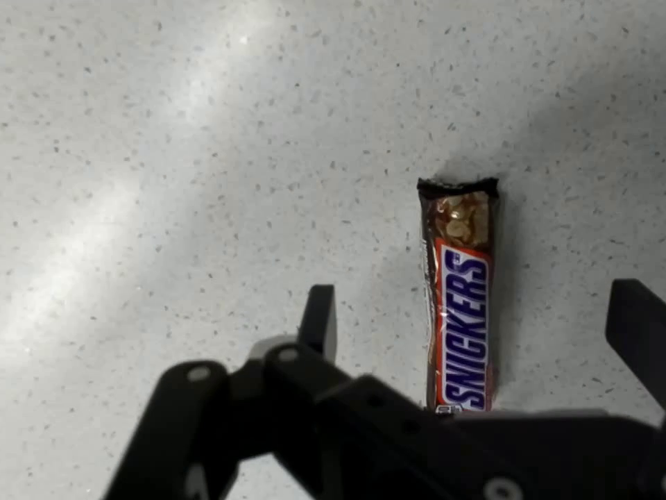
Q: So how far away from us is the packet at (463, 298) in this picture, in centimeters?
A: about 21.0 cm
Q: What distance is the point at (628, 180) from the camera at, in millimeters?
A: about 209 mm
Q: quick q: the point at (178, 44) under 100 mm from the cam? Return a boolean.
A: false
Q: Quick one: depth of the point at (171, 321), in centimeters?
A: about 25.5 cm
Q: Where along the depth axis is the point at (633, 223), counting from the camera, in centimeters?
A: about 21.4 cm
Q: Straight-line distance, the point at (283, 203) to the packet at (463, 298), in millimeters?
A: about 90 mm
